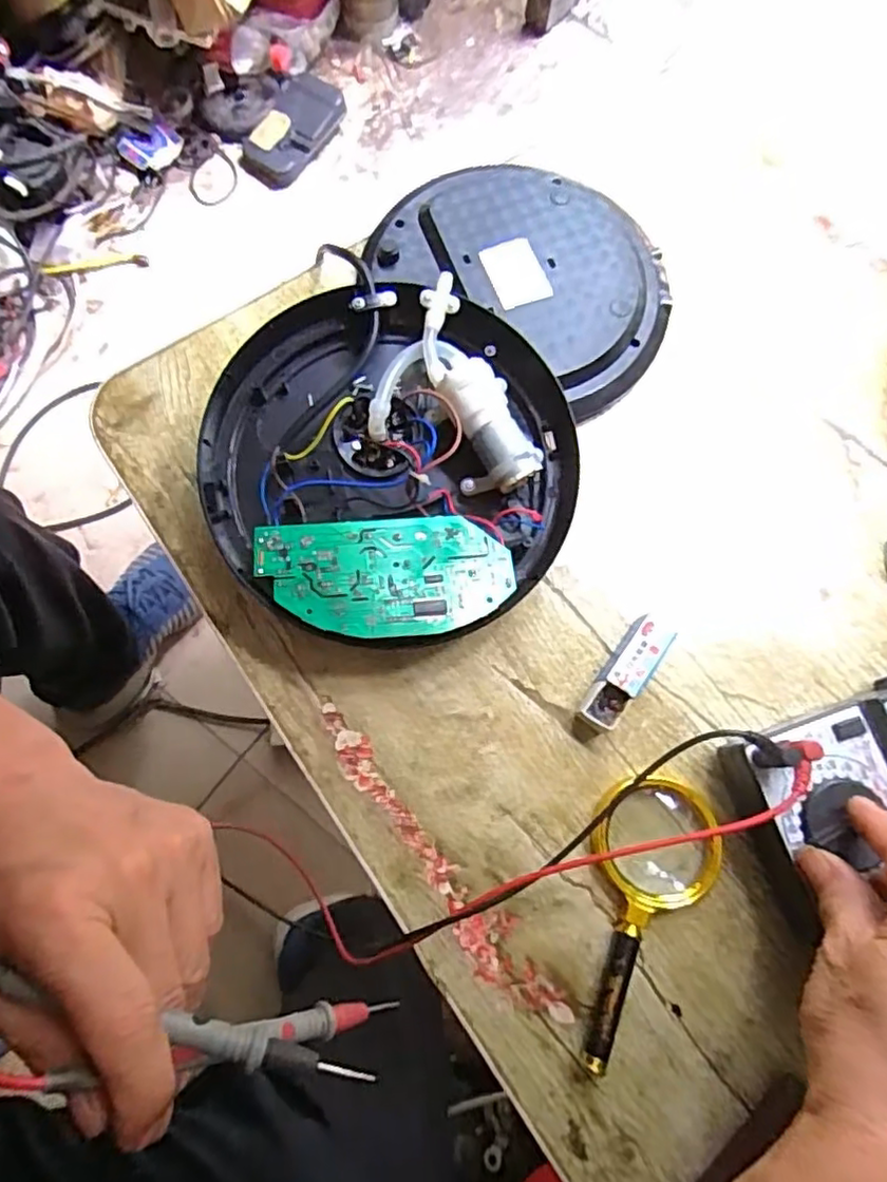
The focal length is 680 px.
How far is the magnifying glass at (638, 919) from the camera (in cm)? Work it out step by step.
Edge pixels: (615, 784), (603, 1075)
Real span ≈ 15.8 cm
Span in the image = √((615 − 603)² + (1075 − 784)²) = 291 px
Depth = focal length × real span ÷ span in the image = 680 × 15.8 ÷ 291 = 36.9 cm
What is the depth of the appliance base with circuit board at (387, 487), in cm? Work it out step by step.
Edge pixels: (197, 463), (580, 463)
Real span ≈ 23.2 cm
Span in the image = 580 − 197 = 383 px
Depth = focal length × real span ÷ span in the image = 680 × 23.2 ÷ 383 = 41.2 cm
